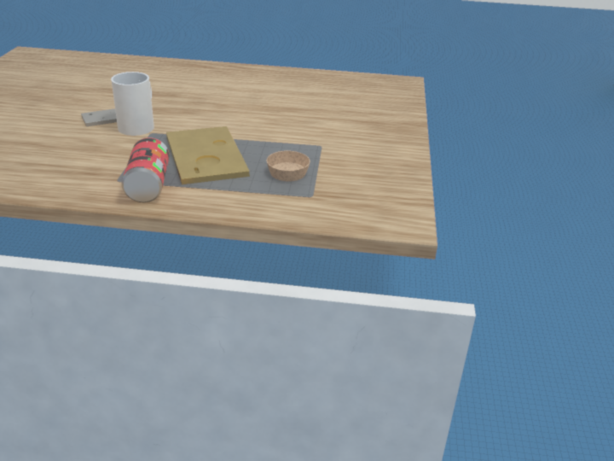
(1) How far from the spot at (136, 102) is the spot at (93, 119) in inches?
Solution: 5.2
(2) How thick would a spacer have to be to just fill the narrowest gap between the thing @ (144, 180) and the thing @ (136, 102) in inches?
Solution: 5.8
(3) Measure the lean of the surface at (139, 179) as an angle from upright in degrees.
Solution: 0
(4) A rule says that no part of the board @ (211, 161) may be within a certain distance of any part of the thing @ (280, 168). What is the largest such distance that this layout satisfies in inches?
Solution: 1.4
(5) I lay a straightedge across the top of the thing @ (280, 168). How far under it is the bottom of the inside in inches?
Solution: 0.8
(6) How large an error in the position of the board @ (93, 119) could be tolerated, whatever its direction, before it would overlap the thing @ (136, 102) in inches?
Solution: 0.4
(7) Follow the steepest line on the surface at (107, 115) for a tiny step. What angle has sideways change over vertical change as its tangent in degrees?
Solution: 89
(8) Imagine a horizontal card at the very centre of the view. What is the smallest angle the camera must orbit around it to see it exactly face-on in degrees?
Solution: 57
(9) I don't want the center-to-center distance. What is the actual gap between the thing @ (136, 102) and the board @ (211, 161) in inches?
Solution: 1.8
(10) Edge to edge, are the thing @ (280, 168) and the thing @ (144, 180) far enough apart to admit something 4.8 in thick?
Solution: Yes
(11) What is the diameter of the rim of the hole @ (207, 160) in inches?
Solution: 1.8
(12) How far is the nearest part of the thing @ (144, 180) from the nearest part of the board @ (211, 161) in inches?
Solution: 0.6
